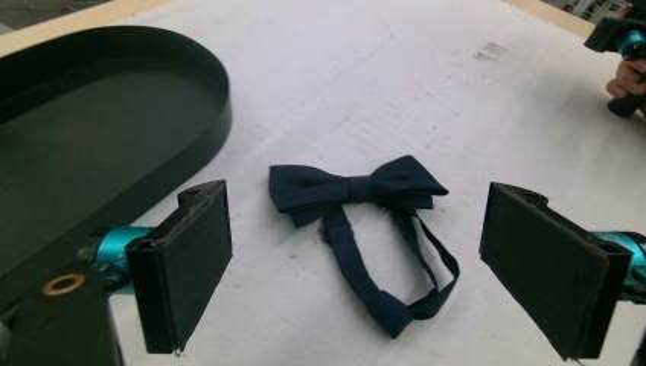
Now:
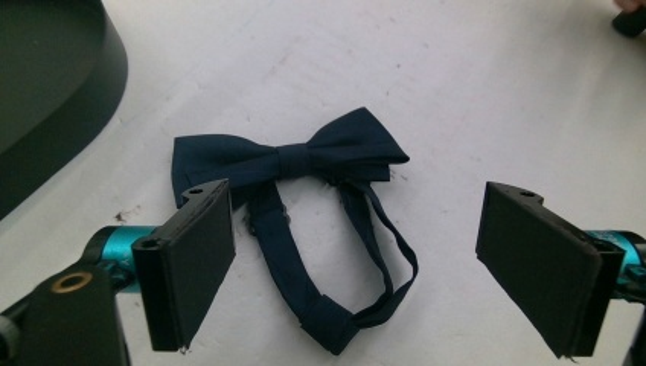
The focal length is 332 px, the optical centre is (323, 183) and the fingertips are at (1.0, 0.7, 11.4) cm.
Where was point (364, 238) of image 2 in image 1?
[414, 249]
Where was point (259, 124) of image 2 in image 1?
[329, 162]
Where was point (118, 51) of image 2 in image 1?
[230, 104]
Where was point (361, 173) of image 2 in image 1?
[411, 200]
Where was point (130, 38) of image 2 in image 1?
[234, 96]
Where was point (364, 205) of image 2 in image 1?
[412, 226]
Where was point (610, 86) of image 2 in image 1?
[609, 153]
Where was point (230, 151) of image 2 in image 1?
[312, 177]
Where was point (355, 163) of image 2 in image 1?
[407, 193]
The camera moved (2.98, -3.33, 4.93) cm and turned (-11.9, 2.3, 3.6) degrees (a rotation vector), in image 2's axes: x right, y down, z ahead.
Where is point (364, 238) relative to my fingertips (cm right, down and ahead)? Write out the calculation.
Match in image 1: (414, 249)
Lens distortion: small
Corrected for the turn = (414, 249) rotated by (11.9, -2.3, -3.6) degrees = (400, 174)
Shift in y = 174 - 238 = -64 px
Pixels from centre = 174 - 183 = -9 px
Depth = (focal length * move down - pixels from centre * move ahead) / shift = (332 * (-3.33) - (-9) * 4.93) / (-64) = (-1105.56 - (-44.37)) / (-64) = -1061.19 / (-64) = 16.6 cm
Right of the camera = (x - centre x) * depth / focal length = (364 - 323) * 16.6 / 332 = 2.1 cm
Down from the camera = (y - centre y) * depth / focal length = (238 - 183) * 16.6 / 332 = 2.8 cm
Offset = (right, down, depth) - fingertips = (2.1, 2.8, 16.6) - (1.0, 0.7, 11.4) = (1.1, 2.1, 5.2) cm
Between the fingers? no
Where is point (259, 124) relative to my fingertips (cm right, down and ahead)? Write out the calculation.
Match in image 1: (329, 162)
Lens distortion: small
Corrected for the turn = (329, 162) rotated by (11.9, -2.3, -3.6) degrees = (312, 91)
Shift in x = 312 - 259 = 53 px
Pixels from centre = 312 - 323 = -11 px
Depth = (focal length * move right - pixels from centre * move ahead) / shift = (332 * 2.98 - (-11) * 4.93) / 53 = (989.36 - (-54.23)) / 53 = 1043.59 / 53 = 19.7 cm
Right of the camera = (x - centre x) * depth / focal length = (259 - 323) * 19.7 / 332 = -3.8 cm
Down from the camera = (y - centre y) * depth / focal length = (124 - 183) * 19.7 / 332 = -3.5 cm
Offset = (right, down, depth) - fingertips = (-3.8, -3.5, 19.7) - (1.0, 0.7, 11.4) = (-4.8, -4.2, 8.3) cm
Between the fingers? no
